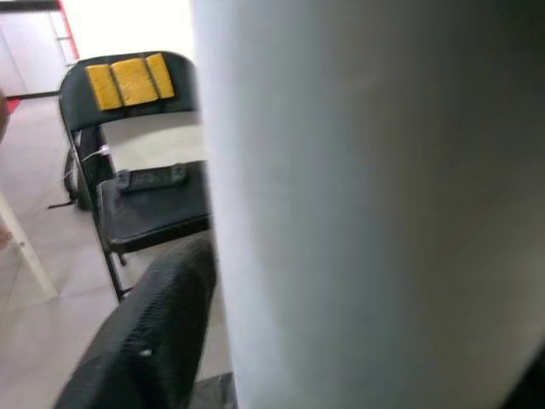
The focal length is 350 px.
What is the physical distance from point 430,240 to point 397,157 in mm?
17

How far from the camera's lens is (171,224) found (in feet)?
2.778

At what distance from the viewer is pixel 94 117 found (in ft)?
2.907

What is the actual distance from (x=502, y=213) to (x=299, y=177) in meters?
0.038

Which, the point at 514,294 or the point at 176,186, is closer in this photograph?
the point at 514,294

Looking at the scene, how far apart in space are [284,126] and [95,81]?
0.960m

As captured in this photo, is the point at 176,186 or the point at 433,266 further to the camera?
the point at 176,186

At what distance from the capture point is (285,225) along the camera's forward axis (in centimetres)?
6.6

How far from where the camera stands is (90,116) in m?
0.881

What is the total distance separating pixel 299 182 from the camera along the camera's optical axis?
0.224 feet

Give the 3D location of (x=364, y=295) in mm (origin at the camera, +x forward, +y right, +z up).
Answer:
(63, 17, -17)

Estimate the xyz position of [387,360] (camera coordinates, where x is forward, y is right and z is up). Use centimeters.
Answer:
(6.3, 2.1, -2.9)

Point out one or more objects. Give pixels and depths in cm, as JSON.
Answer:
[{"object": "leg", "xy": [366, 204], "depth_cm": 6.4}]

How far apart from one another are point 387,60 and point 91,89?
98.2 centimetres

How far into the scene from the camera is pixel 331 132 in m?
0.068

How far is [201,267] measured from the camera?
0.082m

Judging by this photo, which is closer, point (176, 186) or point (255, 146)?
point (255, 146)

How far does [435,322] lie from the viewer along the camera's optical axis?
0.202 feet
